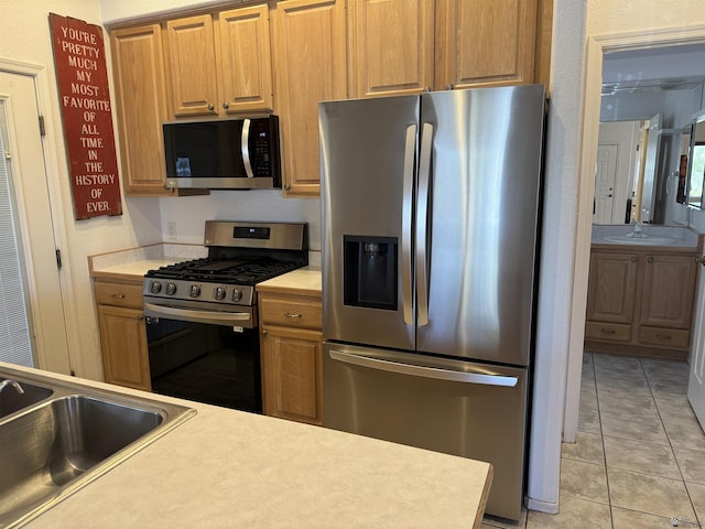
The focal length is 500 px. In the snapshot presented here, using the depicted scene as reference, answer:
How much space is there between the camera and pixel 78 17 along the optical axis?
115 inches

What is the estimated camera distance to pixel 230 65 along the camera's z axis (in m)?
2.78

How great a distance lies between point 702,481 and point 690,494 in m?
0.16

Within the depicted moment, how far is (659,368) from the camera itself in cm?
382

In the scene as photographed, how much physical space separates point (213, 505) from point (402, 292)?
1312 mm

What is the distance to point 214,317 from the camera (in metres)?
2.65

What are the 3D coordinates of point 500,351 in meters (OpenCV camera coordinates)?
(0.58, 0.34, 1.98)

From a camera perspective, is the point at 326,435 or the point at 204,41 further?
the point at 204,41

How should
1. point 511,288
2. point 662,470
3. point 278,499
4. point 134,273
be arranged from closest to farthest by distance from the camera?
point 278,499, point 511,288, point 662,470, point 134,273

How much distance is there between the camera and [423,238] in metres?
1.98

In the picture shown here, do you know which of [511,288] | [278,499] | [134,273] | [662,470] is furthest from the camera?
[134,273]

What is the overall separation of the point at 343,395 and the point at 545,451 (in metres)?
0.90

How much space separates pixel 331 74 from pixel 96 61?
1546 mm

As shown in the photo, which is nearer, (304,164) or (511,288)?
(511,288)

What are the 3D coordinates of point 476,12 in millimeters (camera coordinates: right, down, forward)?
(536, -1089, 2176)

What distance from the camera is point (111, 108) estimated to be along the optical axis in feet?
10.3

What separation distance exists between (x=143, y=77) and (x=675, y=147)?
405 cm

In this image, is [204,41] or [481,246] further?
[204,41]

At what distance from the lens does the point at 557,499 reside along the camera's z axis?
7.13 feet

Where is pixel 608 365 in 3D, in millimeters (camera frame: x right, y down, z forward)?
(1985, 781, 3898)

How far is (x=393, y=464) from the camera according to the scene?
101 centimetres

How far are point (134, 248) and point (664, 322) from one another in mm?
3933

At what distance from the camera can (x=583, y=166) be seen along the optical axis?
8.29 ft
